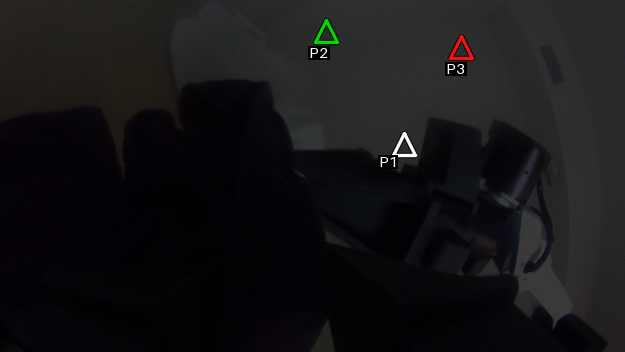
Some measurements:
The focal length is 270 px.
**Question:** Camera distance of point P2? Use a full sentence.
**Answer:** The camera depth at point P2 is 97.4 centimetres.

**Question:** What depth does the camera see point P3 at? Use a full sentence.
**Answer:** The range from the camera to point P3 is 133.4 centimetres.

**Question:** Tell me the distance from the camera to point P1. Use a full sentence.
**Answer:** Point P1 appears at a camera distance of 162.7 centimetres.

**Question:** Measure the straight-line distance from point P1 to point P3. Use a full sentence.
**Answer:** The distance from point P1 to point P3 is 73.7 centimetres.

